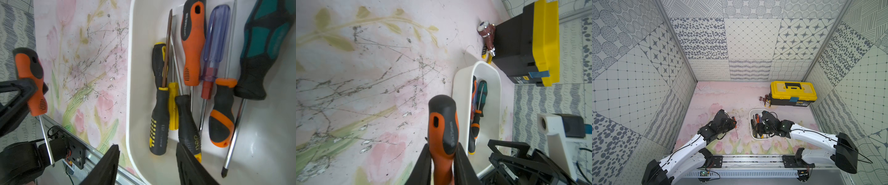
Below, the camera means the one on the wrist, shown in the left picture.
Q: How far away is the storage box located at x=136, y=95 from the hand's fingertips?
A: 67 mm in a straight line.
